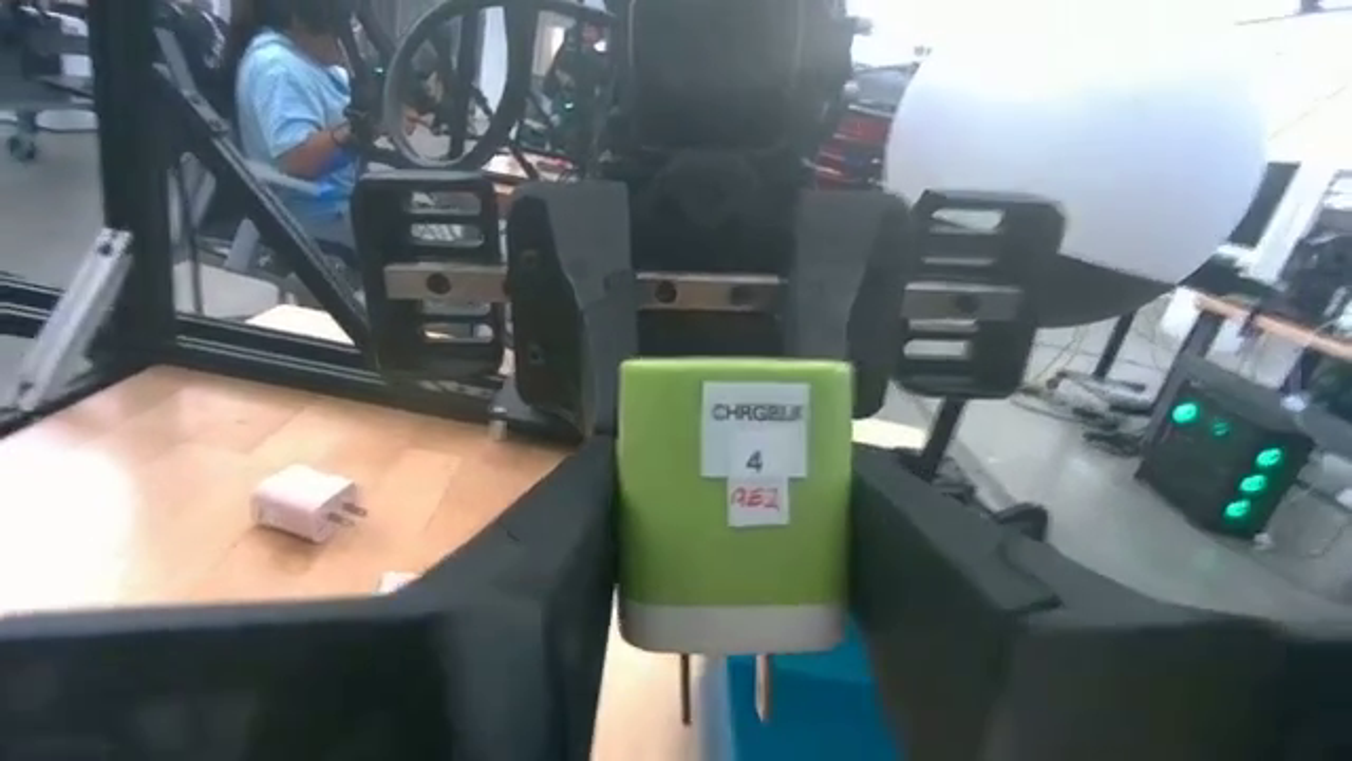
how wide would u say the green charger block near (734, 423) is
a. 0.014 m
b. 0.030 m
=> b.
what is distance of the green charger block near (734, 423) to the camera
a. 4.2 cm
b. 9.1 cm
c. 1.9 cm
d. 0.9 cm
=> b.
